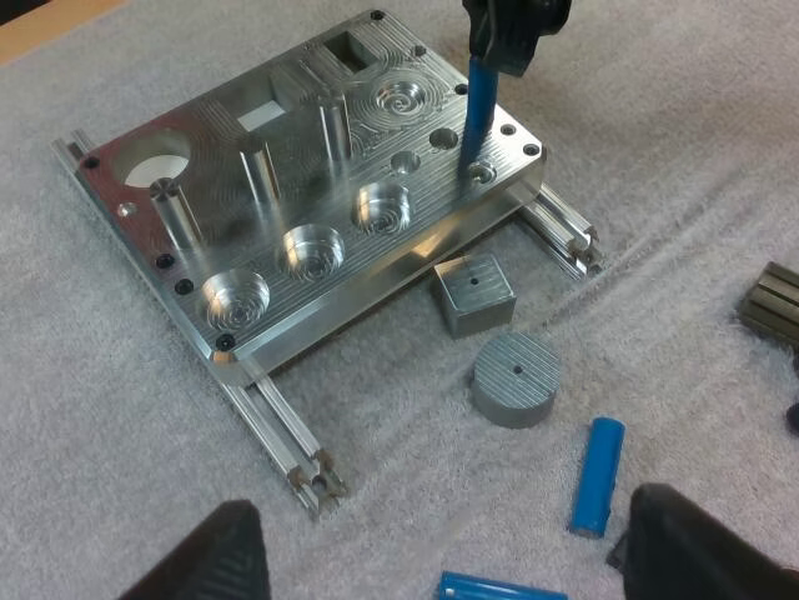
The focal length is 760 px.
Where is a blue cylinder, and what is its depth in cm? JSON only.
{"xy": [601, 465], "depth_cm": 41.5}
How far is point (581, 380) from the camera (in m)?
0.458
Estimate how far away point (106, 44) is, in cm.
61.7
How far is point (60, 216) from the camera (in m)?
0.529
